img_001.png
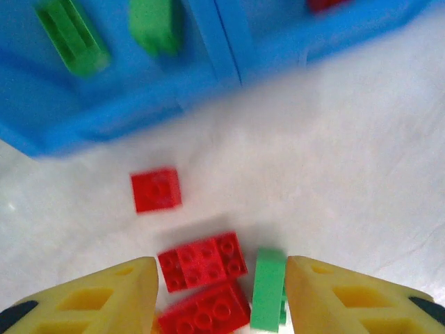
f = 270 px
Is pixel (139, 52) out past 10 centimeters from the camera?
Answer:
Yep.
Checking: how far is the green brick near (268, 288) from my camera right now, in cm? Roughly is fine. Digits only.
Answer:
18
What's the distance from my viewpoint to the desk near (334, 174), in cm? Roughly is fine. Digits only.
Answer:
21
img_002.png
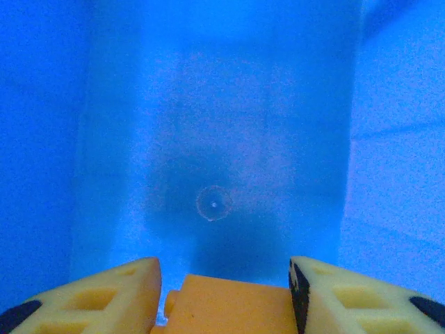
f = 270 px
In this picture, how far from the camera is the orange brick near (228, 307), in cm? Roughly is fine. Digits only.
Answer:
8
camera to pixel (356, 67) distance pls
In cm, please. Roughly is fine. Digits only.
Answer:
13
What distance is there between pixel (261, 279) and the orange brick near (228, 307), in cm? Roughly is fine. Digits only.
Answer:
5
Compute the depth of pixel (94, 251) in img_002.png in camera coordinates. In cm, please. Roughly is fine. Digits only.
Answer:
12
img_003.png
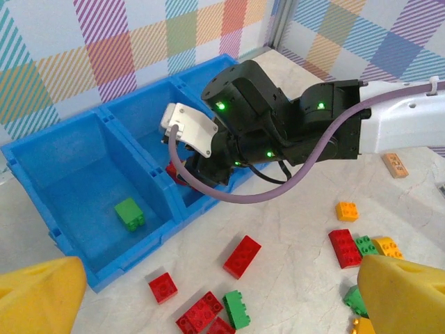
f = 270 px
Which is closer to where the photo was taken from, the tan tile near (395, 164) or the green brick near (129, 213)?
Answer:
green brick
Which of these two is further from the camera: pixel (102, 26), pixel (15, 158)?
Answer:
pixel (102, 26)
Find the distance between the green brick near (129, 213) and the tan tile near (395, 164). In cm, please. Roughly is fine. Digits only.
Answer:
57
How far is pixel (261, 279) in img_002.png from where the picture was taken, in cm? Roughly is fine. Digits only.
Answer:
13
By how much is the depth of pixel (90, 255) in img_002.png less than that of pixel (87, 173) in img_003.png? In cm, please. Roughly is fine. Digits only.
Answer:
38
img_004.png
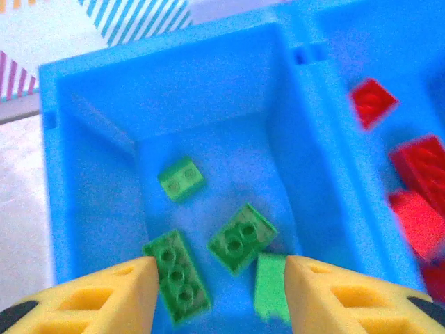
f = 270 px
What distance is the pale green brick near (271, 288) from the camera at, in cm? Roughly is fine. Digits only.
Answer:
19
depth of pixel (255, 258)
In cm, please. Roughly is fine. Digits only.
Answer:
22
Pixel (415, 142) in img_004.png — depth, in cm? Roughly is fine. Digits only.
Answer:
22
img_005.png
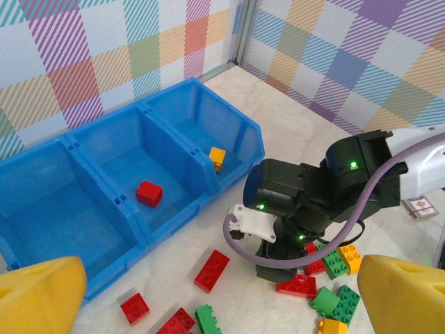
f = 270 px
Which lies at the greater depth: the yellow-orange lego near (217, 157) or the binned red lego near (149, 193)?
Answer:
yellow-orange lego
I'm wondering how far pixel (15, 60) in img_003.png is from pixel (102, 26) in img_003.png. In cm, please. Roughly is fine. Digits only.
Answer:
15
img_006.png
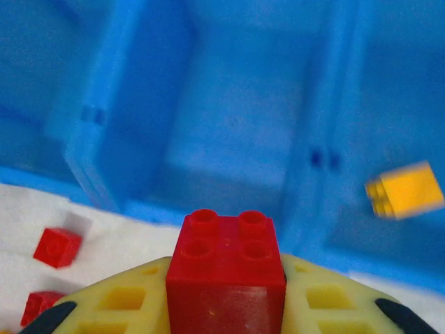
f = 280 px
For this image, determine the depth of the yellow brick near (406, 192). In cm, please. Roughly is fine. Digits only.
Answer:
22
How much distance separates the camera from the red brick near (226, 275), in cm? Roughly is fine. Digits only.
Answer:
7
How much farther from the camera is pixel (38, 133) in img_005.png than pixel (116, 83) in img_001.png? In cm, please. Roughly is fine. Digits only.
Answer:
30
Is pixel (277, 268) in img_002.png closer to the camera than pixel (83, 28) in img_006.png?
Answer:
Yep.
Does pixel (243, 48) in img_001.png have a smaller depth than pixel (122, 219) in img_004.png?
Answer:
Yep.
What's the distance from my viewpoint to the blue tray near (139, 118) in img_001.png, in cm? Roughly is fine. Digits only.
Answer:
19
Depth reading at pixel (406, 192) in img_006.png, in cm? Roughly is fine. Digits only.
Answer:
22
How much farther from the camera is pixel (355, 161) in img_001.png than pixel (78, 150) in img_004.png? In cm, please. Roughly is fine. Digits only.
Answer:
4
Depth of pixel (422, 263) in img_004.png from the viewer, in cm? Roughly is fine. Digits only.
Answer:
21
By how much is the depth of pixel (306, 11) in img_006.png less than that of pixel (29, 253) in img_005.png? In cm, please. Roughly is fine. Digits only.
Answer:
18
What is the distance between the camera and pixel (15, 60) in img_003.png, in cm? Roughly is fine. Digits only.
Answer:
41
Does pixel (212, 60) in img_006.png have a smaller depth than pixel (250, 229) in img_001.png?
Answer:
Nope.
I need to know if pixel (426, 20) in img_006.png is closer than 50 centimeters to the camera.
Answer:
Yep.
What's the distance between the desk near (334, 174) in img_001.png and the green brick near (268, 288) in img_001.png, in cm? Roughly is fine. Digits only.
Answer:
10
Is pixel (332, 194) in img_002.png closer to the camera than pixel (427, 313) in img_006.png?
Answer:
Yep.
